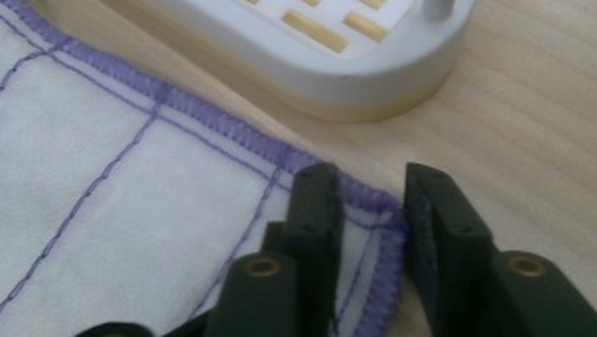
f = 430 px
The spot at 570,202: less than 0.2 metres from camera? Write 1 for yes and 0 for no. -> 1
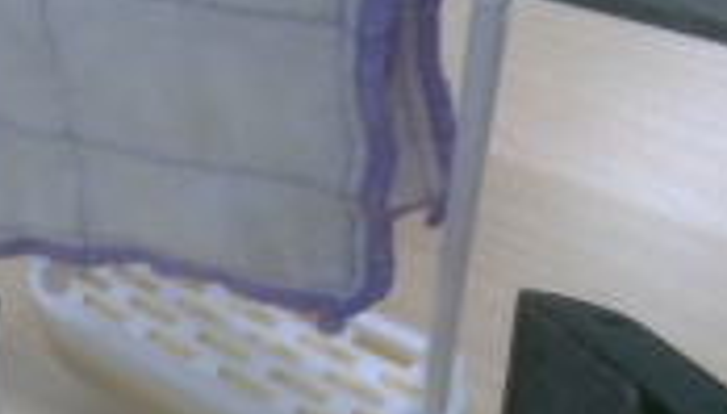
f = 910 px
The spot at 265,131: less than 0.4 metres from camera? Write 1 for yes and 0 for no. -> 1
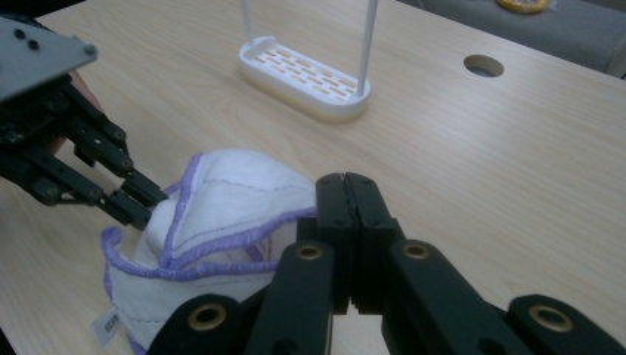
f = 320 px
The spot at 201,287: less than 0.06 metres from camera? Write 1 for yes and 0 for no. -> 0
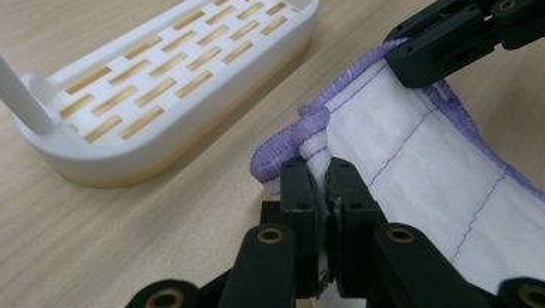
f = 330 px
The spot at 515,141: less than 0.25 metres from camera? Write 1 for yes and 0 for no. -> 1
